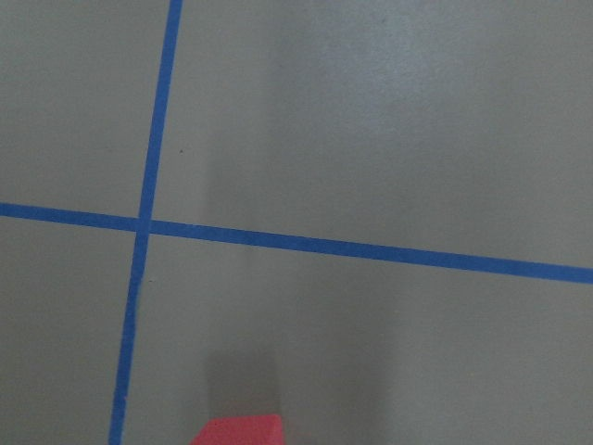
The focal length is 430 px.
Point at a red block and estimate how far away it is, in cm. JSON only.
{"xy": [250, 430], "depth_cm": 26.4}
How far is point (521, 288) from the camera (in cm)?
28.3
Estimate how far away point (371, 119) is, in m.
0.30
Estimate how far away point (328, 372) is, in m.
0.29
